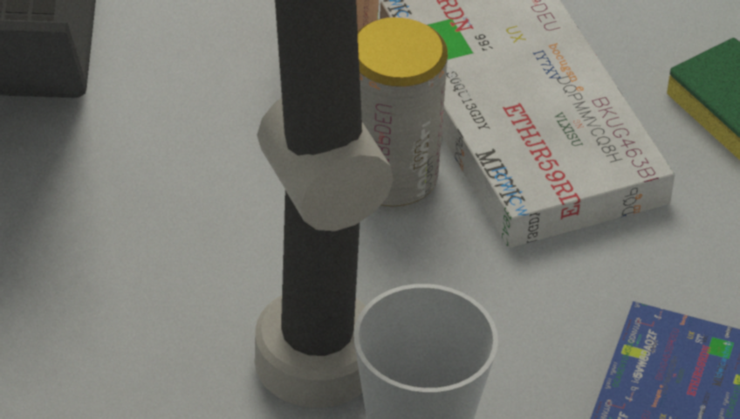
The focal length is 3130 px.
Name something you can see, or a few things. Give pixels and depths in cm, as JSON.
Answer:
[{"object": "can", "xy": [404, 101], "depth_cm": 206.3}]

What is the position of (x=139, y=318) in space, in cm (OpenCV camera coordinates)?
(-15.2, 7.2, 205.9)

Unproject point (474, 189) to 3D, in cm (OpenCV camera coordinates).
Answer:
(7.2, -1.4, 215.1)

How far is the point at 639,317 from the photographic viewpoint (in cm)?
206.5

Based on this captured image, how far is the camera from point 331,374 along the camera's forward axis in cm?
198.8

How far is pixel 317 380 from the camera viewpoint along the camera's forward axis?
1.987 m

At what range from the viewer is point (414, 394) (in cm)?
190.7

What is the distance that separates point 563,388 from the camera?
203.2 cm

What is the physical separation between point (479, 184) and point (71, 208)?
278mm

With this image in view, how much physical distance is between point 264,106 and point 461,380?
12.08 inches

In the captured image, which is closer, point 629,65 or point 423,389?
point 423,389

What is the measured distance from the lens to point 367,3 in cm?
218.6

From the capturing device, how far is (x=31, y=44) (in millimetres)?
2035

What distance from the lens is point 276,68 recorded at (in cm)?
223.0

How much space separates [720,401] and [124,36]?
1.726 feet

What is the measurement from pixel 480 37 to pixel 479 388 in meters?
0.369

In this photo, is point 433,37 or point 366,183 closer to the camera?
point 366,183

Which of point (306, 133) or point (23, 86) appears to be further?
point (23, 86)
